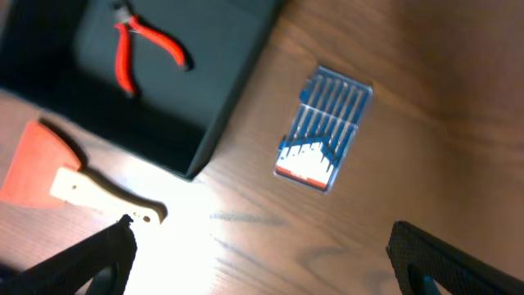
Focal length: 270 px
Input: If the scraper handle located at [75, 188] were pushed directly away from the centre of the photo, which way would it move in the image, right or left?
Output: left
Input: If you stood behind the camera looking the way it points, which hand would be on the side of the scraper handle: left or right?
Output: left
